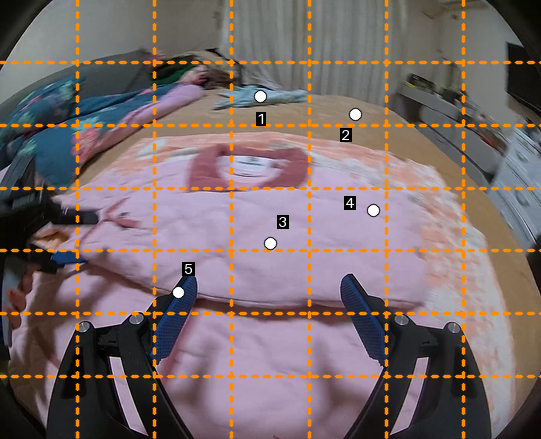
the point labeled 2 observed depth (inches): 35
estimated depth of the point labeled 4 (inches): 10
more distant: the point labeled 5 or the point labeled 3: point labeled 3
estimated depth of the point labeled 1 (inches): 37
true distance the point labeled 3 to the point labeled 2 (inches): 39
